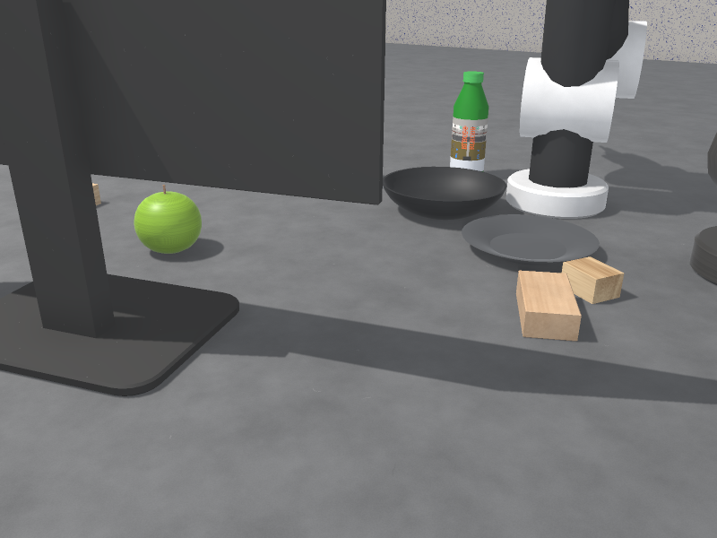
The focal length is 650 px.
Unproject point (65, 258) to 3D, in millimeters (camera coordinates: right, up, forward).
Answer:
(-235, 8, 524)

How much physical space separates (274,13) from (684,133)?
1.207 metres

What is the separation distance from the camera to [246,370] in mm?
521

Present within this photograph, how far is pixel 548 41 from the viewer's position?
805 mm

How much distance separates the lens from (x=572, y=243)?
759mm

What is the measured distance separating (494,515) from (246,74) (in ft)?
1.055

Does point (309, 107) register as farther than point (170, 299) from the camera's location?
No

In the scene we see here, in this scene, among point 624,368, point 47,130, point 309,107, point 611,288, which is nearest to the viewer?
point 309,107

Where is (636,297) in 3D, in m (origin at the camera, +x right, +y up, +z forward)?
(0.276, -0.028, 0.647)

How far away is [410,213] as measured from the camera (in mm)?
879

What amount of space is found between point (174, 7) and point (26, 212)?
206 millimetres

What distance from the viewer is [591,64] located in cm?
79.7

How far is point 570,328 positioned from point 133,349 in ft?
1.202

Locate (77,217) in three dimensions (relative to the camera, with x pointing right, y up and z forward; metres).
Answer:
(-0.218, 0.040, 0.507)

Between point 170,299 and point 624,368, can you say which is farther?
point 170,299

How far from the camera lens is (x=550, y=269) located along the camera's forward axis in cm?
70.9

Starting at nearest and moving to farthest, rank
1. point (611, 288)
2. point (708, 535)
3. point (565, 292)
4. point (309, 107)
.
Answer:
point (708, 535)
point (309, 107)
point (565, 292)
point (611, 288)

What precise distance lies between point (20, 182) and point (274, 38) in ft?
0.785

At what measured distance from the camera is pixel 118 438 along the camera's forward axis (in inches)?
17.41

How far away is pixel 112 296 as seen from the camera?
0.620 metres

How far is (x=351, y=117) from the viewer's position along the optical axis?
43.0 cm

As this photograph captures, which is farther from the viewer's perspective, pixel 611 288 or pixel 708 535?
pixel 611 288

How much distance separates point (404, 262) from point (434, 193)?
0.786 feet
